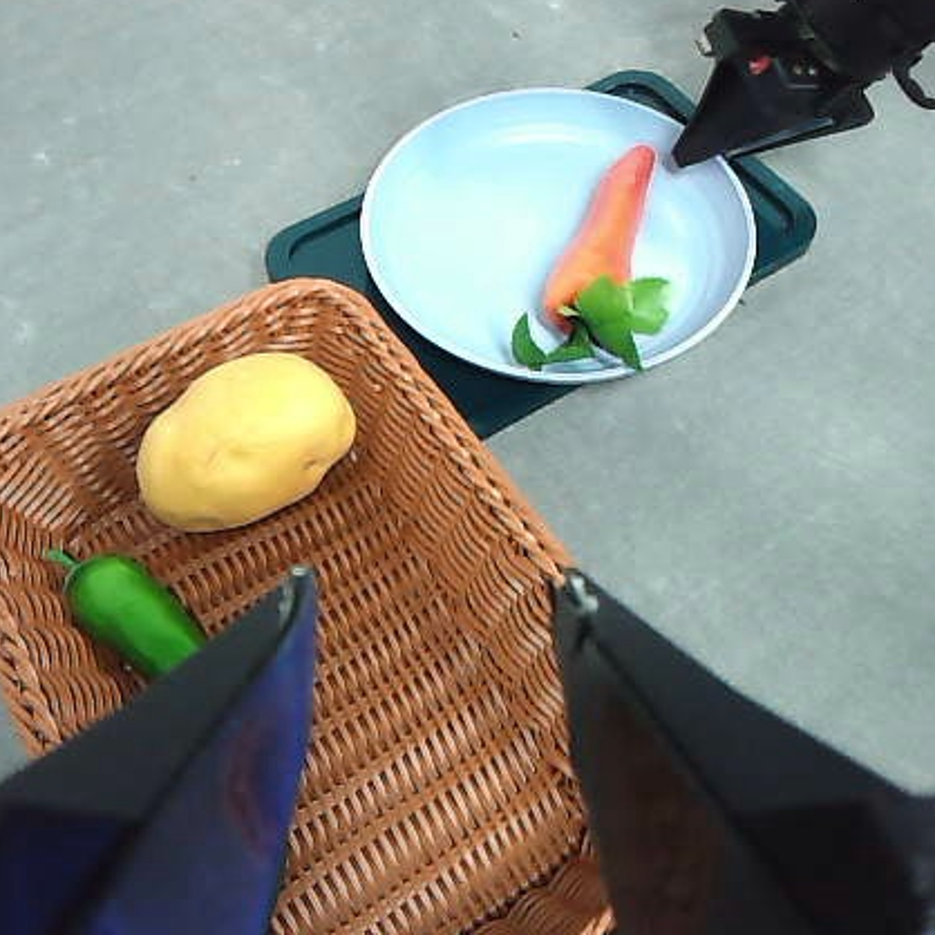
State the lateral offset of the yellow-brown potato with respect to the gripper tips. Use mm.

78 mm left

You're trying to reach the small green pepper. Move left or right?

left

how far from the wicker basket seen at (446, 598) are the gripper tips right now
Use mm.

315 mm

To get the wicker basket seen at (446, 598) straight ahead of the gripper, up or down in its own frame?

down

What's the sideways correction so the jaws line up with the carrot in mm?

81 mm right

